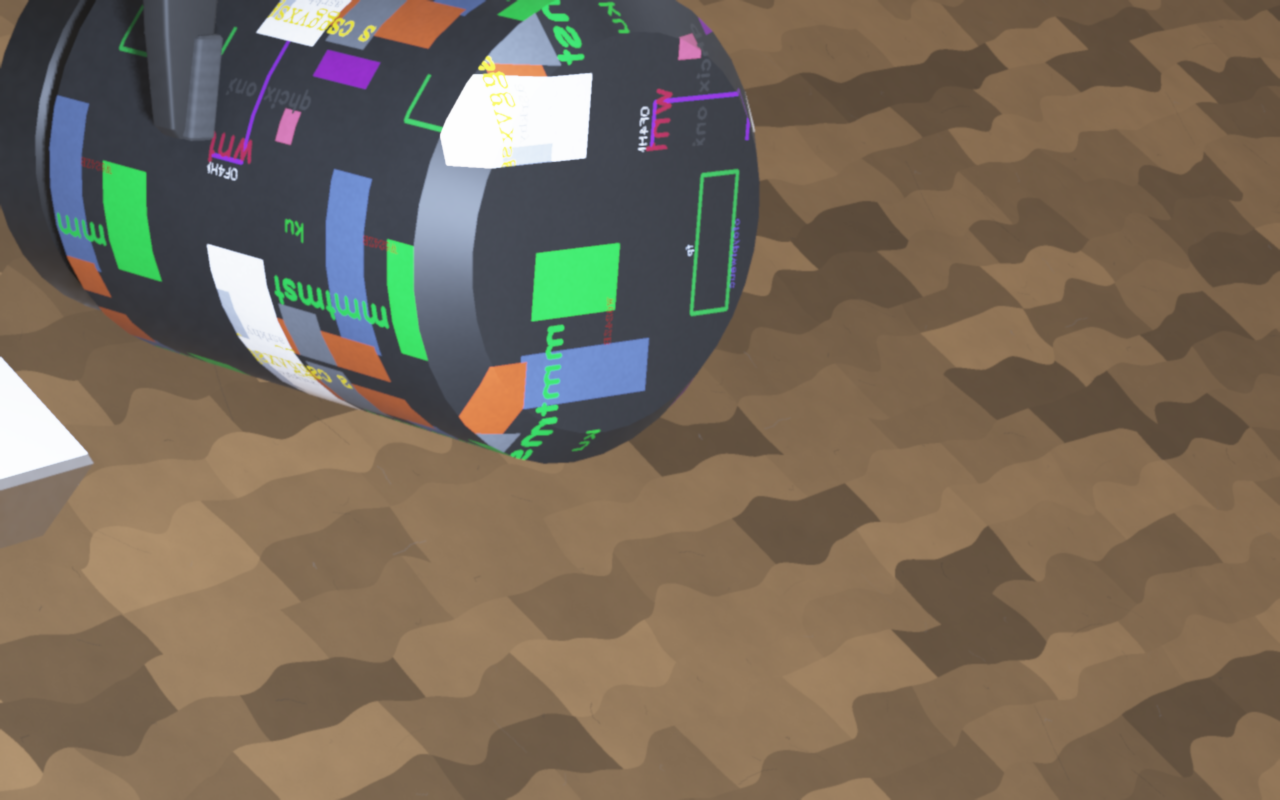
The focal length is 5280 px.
(1) Quick one: depth of the jar located at <403, 203>? In centimeters, please. No need to be exact. Don't use digits.
Solution: Seventy-six centimetres.
(2) What distance separates the jar located at <403, 203> from the spot at pixel <458, 688>? In centimeters, please. No need to be exact. Don't use digits.
Solution: One hundred seventy-eight centimetres.
(3) camera to the spot at pixel <458, 688> distance pls
In centimeters, please. No need to be exact. Don't use digits.
Solution: Two hundred fifty-three centimetres.
(4) The spot at pixel <703, 380> vs the spot at pixel <375, 122>, which is nearer the lens?
Solution: The spot at pixel <375, 122>.
